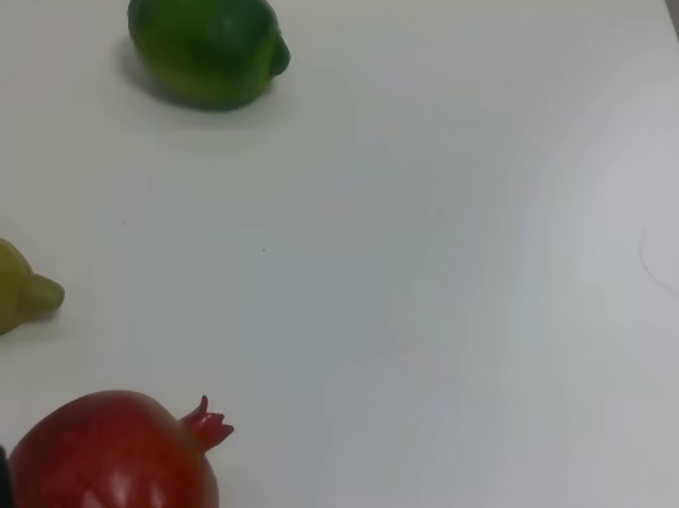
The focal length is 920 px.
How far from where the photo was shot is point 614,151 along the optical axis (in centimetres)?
52.9

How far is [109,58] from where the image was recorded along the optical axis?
1.943 feet

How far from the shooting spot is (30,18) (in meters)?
0.620

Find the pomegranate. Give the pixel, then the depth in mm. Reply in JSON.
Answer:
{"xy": [112, 496], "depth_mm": 309}

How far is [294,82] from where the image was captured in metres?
0.575

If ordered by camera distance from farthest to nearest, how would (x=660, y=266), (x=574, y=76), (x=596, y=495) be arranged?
(x=574, y=76)
(x=660, y=266)
(x=596, y=495)

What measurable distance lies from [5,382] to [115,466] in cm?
14.7

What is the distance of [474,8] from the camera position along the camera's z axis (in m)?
0.619

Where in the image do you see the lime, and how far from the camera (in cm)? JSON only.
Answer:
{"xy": [207, 41], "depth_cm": 49.5}

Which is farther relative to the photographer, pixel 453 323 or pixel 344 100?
pixel 344 100

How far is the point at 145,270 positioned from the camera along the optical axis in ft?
1.575

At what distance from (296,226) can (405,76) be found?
14.0 cm

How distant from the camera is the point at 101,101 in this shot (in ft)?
1.857

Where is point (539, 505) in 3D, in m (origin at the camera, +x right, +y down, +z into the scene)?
(0.086, 0.109, 0.391)

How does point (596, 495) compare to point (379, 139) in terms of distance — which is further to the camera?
point (379, 139)

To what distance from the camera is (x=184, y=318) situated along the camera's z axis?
0.460 metres

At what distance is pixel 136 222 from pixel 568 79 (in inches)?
10.87

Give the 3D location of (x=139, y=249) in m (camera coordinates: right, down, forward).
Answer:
(-0.105, -0.002, 0.490)

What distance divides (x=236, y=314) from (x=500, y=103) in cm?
21.6
